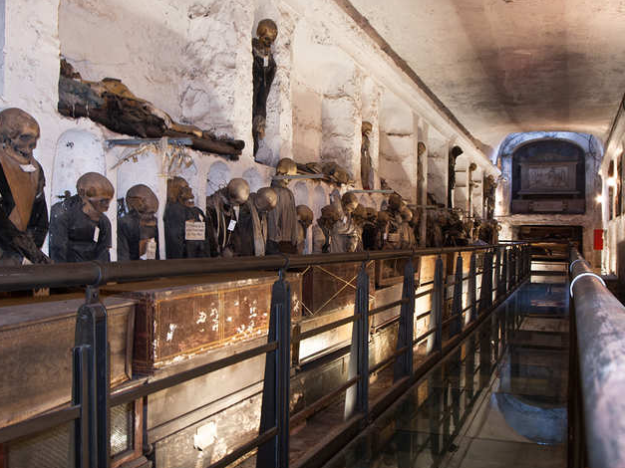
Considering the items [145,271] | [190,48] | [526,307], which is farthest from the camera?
[526,307]

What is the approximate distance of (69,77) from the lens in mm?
5551

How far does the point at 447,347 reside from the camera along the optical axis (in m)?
5.74

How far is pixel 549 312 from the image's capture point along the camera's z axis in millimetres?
9466

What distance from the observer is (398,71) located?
1354cm

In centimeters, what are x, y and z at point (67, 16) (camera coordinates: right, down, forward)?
(-254, -225, 611)

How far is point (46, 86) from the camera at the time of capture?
4.96m

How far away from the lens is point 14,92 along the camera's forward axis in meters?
4.69

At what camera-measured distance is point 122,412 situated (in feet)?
9.90

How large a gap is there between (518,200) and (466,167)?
934 cm

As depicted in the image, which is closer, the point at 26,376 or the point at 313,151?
the point at 26,376

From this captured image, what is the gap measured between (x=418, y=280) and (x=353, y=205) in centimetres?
200

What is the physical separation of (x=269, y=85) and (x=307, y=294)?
4487 millimetres

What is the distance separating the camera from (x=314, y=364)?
588cm

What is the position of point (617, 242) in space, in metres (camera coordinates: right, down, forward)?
(9.31, 0.26, 17.77)

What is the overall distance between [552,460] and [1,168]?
3.96m

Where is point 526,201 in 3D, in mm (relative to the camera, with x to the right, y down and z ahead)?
(11109, -1678, 30252)

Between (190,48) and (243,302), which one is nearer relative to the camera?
(243,302)

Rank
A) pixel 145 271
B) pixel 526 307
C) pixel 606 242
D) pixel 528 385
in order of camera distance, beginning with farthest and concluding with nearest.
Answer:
pixel 606 242 > pixel 526 307 > pixel 528 385 > pixel 145 271

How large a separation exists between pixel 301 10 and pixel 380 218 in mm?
3831

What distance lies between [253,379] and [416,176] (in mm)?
12313

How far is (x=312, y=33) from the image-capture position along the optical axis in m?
10.3

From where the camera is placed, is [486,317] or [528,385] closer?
[528,385]
